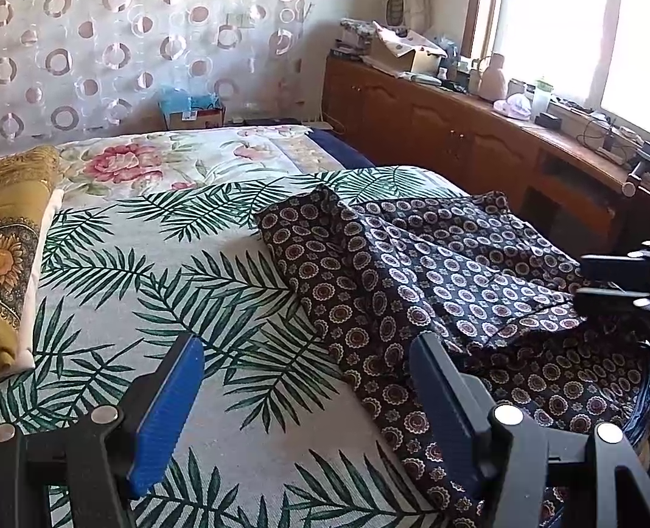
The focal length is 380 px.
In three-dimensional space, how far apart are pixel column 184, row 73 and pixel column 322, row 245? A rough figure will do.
As the crow flies, pixel column 184, row 73 to pixel column 322, row 245 is 1811 millimeters.

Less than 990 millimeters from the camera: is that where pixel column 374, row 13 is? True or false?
False

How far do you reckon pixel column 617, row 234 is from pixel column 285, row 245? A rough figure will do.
From pixel column 617, row 234 to pixel column 285, row 245 it is 796 millimeters.

